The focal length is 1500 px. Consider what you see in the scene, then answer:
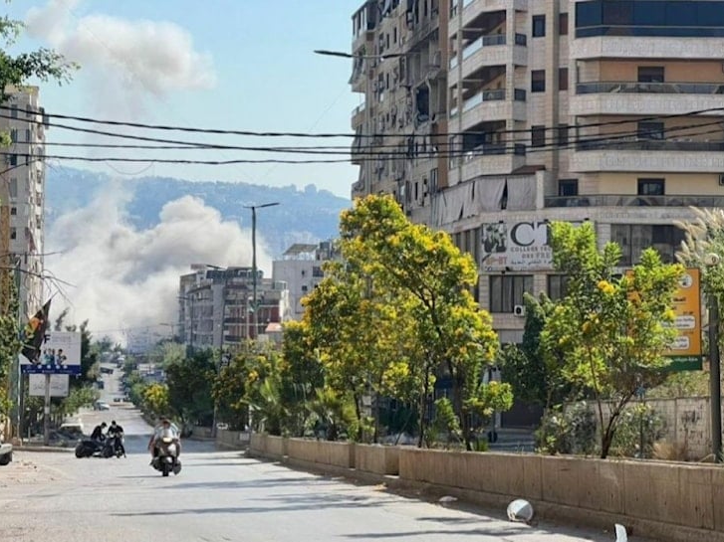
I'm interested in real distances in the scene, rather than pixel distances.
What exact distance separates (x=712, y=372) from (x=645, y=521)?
5542 millimetres

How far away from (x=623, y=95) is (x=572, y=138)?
11.4 ft

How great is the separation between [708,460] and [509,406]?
6.61 meters

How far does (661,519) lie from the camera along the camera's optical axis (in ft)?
66.4

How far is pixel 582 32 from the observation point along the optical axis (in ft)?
254

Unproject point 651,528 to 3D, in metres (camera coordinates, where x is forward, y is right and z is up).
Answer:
(20.38, 3.92, -3.49)

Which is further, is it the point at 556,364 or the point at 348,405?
the point at 348,405

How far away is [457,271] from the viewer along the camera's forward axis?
3595 centimetres

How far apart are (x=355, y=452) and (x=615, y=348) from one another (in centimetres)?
1837

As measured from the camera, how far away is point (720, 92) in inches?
3051

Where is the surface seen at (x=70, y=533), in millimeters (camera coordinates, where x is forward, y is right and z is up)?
(20629, -4035, -3637)

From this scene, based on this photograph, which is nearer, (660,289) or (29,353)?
(660,289)

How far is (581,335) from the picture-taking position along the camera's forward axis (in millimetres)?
26573

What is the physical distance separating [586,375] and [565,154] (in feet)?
177

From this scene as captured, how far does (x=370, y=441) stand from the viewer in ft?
172

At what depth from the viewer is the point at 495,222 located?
7992 cm

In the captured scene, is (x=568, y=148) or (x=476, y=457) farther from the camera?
(x=568, y=148)

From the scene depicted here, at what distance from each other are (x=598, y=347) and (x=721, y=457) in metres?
2.84

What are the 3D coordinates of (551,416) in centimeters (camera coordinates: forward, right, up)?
(3699, 465, -357)

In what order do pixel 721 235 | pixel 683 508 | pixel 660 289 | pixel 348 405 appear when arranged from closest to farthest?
pixel 683 508 → pixel 660 289 → pixel 721 235 → pixel 348 405

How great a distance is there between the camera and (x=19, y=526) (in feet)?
73.8

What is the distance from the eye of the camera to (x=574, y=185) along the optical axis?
79.9 m

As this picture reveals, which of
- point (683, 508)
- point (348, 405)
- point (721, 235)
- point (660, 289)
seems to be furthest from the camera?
point (348, 405)
